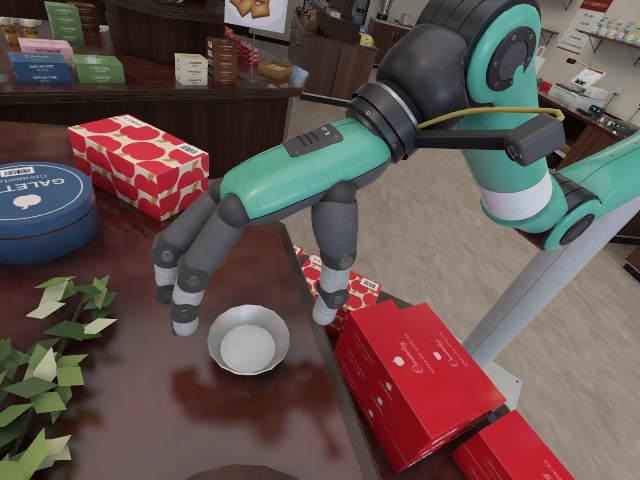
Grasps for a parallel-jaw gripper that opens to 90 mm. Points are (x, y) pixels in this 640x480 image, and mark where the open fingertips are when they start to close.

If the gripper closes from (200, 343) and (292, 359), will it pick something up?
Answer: Yes

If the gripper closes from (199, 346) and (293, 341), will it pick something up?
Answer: Yes

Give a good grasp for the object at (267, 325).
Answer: [[200, 341], [295, 349]]

